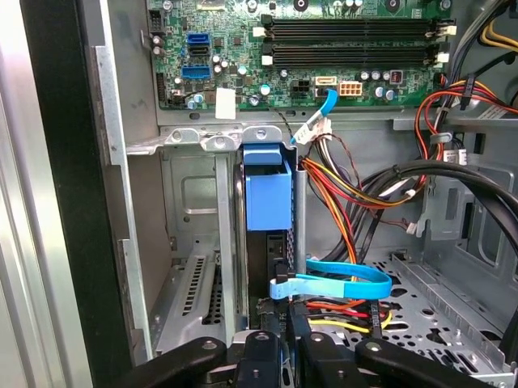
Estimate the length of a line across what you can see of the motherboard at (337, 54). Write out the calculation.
True size ≈ 23.2 cm
Edges: (152, 54), (447, 54)
Size in the image = 447 - 152 = 295 px
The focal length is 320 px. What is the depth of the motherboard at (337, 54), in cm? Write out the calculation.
Distance from the camera = focal length × true size / size in the image = 320 × 23.2 / 295 = 25.2 cm
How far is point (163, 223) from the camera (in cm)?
28.8
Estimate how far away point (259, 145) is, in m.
0.140
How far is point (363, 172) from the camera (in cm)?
30.3
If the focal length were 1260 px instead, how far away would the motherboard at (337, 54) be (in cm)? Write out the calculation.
Distance from the camera = focal length × true size / size in the image = 1260 × 23.2 / 295 = 99.1 cm
